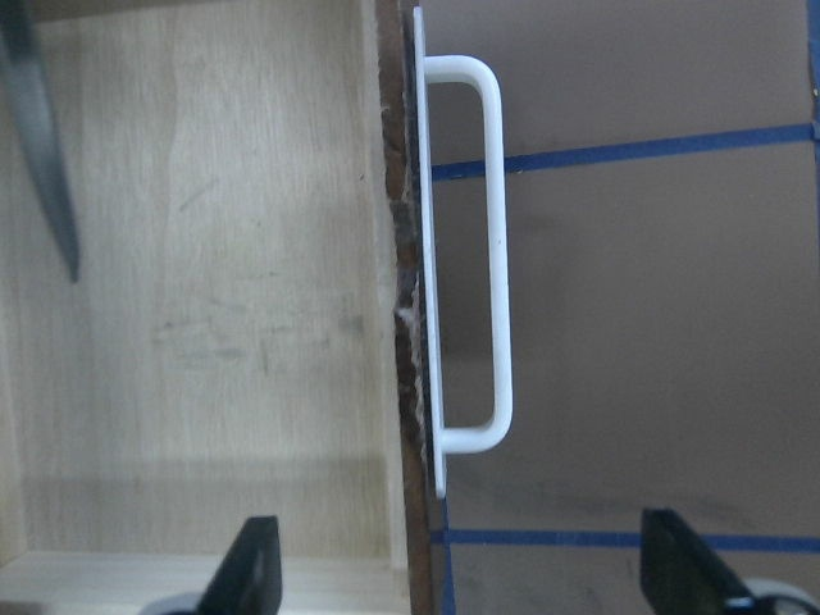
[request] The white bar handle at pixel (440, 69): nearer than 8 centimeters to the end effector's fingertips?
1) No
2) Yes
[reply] 1
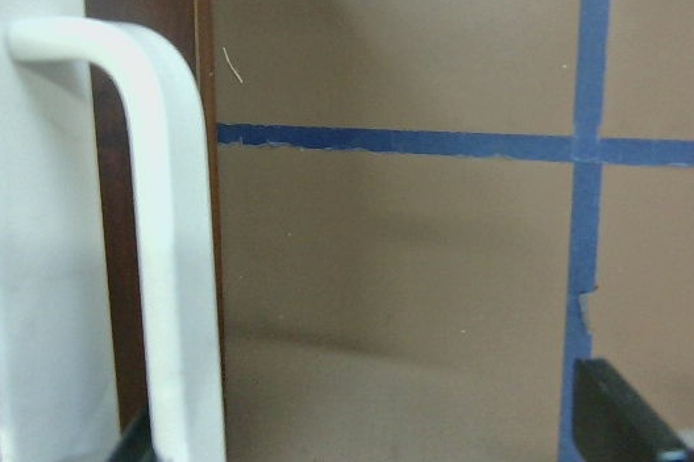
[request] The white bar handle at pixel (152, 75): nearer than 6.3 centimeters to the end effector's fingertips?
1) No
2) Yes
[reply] 1
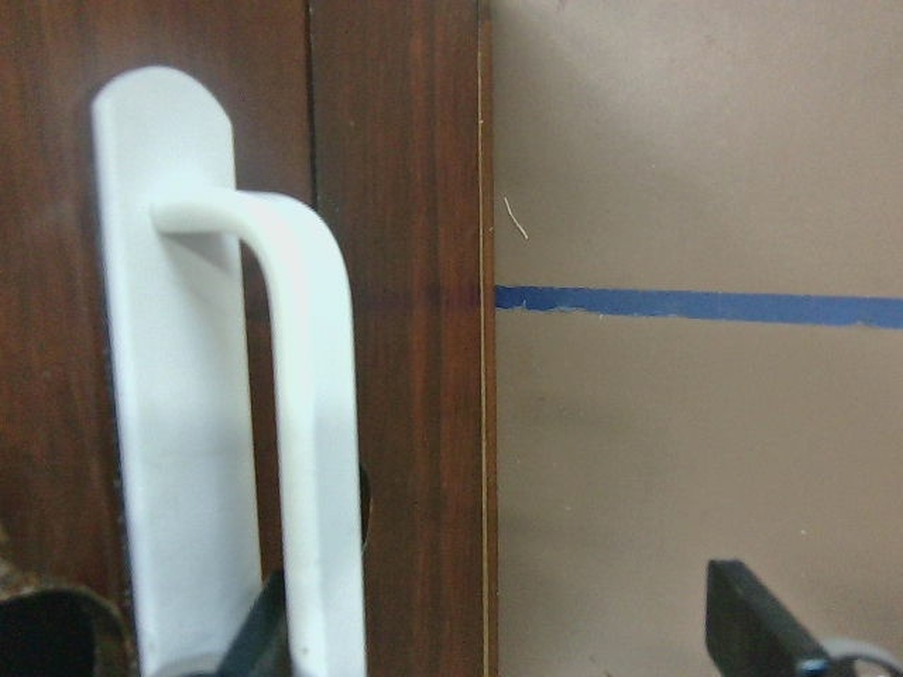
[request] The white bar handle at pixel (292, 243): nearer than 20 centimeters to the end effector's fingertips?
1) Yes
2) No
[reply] 1
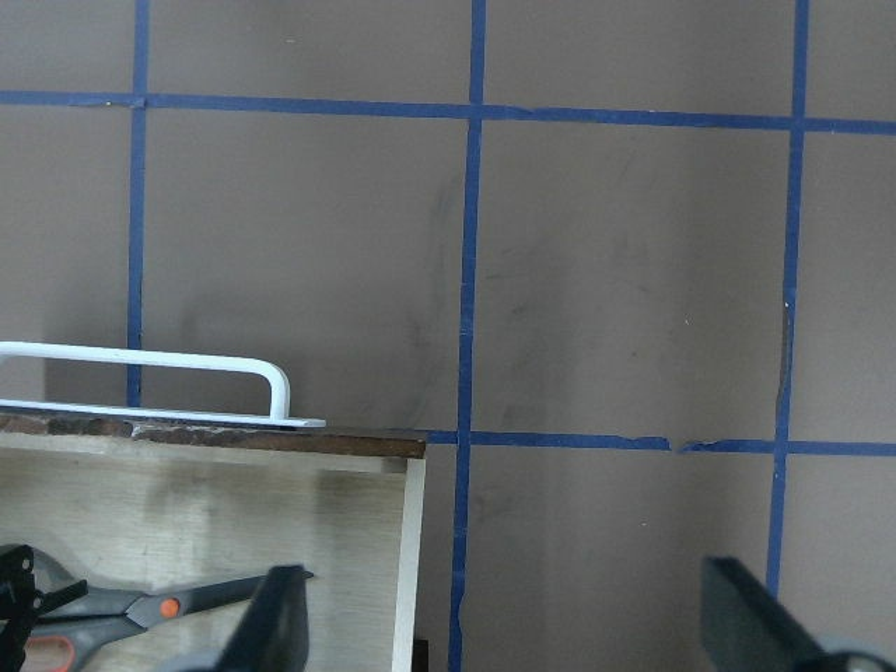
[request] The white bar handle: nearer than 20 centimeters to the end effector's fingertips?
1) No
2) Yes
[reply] 1
